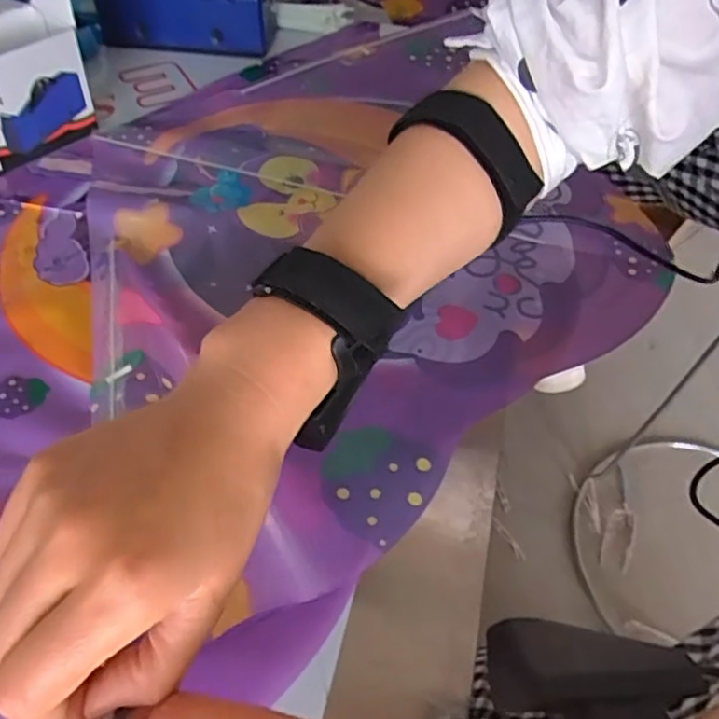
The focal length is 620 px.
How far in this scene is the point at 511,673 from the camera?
0.234 m

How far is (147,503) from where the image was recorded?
194 millimetres

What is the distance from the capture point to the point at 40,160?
0.550 meters

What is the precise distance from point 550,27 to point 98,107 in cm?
53.2

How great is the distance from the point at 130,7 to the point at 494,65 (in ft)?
1.924

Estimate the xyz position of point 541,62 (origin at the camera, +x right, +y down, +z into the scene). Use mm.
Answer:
(79, -130, 270)

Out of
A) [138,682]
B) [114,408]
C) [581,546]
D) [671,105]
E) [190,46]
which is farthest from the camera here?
[581,546]

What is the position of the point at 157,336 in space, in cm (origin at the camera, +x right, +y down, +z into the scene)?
(-13.7, -1.6, 40.3)

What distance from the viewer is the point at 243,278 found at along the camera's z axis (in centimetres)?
47.5

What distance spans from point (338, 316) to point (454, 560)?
424mm

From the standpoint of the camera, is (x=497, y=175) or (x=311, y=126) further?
(x=311, y=126)

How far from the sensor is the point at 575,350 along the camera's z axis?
44.6 centimetres

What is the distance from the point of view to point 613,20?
24.7cm

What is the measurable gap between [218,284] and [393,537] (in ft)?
0.758

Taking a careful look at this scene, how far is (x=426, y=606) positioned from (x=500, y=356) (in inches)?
10.73

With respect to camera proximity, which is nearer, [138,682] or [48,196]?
[138,682]

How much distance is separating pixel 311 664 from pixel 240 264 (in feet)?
0.950

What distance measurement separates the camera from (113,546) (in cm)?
18.4

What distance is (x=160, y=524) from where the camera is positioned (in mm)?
192

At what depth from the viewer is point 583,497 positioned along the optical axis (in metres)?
0.897

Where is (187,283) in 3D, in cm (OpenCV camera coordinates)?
(-13.5, -6.0, 46.8)

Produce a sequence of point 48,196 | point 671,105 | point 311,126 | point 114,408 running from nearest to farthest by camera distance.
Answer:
point 671,105, point 114,408, point 48,196, point 311,126

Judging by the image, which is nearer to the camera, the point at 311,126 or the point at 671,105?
the point at 671,105
